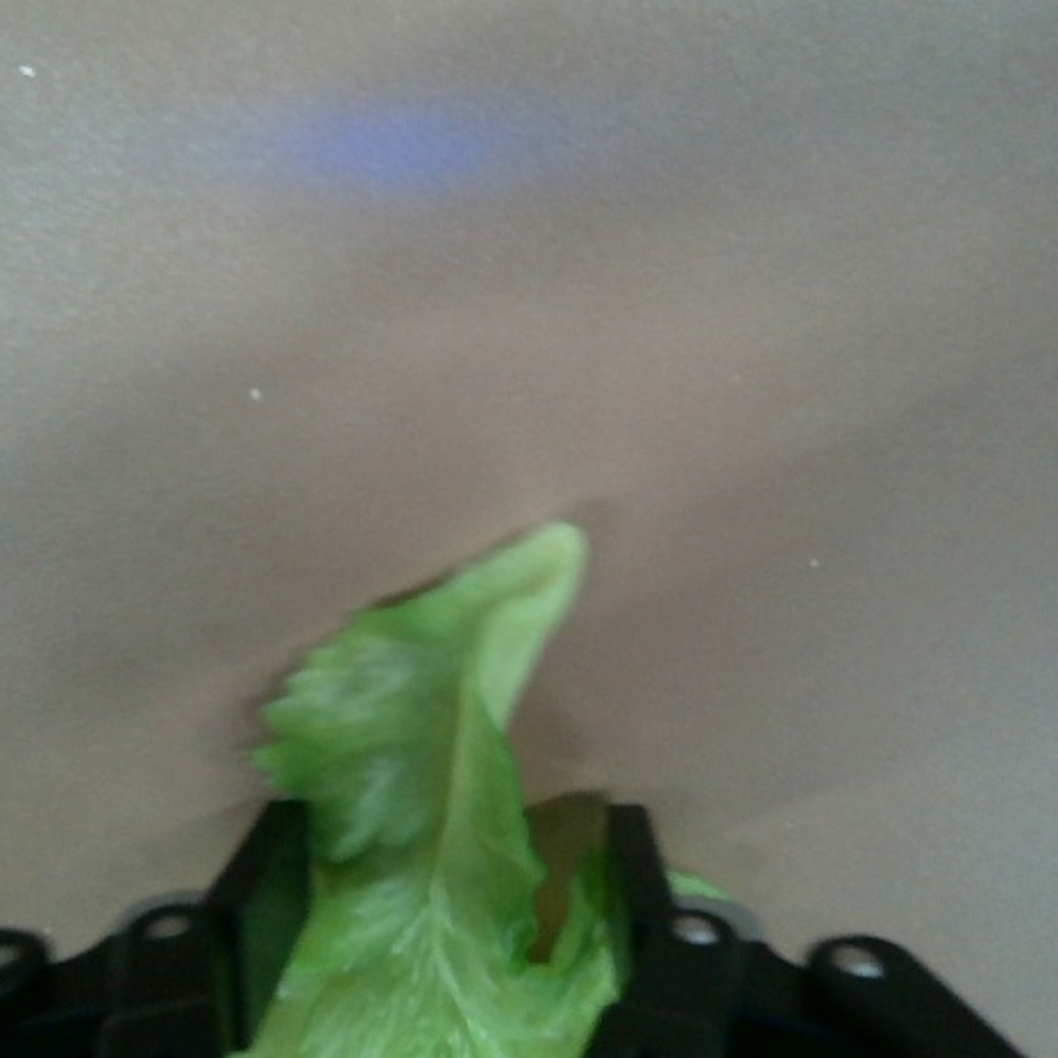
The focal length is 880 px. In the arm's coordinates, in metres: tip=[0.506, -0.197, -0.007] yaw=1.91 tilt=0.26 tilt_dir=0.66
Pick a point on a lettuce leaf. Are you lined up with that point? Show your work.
Lettuce leaf: pixel (414, 975)
Going straight down, the gripper lands at: (460, 849)
Error right in the image ≈ -0.009 m
Error up in the image ≈ -0.004 m
Image right, in the arm's axes = (cos(yaw), sin(yaw)) = (cos(1.91), sin(1.91)) = (-0.333, 0.943)
Image up, in the arm's axes = (-sin(yaw), cos(yaw)) = (-0.943, -0.333)
Move = error right * image right + error up * image up = -0.009 * (-0.333, 0.943) + (-0.004) * (-0.943, -0.333) = (0.007, -0.007) m
New position = tip + move = (0.506, -0.197) + (0.007, -0.007) = (0.513, -0.204) m
Length of the move = sqrt(0.007^2 + (-0.007)^2) = 0.010 m
Lined up (within 0.02 m)? 0.010 < 0.02, so yes
